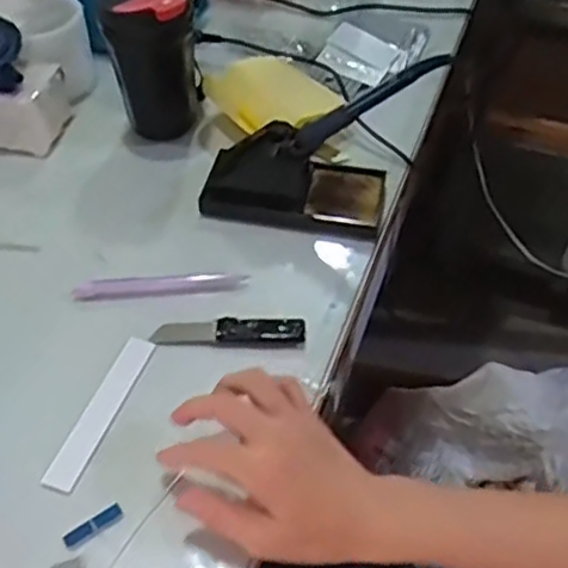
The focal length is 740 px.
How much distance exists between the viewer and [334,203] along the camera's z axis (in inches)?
26.14

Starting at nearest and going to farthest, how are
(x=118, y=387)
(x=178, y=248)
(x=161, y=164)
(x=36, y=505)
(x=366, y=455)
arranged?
(x=36, y=505) → (x=118, y=387) → (x=178, y=248) → (x=161, y=164) → (x=366, y=455)

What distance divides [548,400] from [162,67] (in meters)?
0.692

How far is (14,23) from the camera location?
70.8 centimetres

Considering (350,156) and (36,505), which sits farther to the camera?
(350,156)

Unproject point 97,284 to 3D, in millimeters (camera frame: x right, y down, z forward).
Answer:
(-152, 0, 610)

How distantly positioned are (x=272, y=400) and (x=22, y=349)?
0.219 metres

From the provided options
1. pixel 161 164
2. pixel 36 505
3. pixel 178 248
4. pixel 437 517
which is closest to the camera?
pixel 437 517

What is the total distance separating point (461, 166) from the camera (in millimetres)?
1297

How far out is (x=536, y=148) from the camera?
4.385ft

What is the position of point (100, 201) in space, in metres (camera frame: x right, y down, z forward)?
(-0.169, -0.077, 0.687)

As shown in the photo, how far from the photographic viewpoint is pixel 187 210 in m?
0.674

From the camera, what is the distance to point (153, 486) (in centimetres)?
50.6

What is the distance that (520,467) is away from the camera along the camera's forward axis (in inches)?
40.09

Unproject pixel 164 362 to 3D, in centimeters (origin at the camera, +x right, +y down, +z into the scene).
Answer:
(-9.1, 5.9, 56.7)

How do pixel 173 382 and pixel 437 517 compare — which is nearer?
pixel 437 517

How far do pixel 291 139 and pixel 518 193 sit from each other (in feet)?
3.087

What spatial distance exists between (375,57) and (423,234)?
74.1 centimetres

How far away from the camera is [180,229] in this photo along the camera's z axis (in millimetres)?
664

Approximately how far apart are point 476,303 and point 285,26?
0.943 m

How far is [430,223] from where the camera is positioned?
1482 millimetres

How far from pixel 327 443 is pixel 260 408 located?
4.8cm

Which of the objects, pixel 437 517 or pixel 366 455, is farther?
pixel 366 455
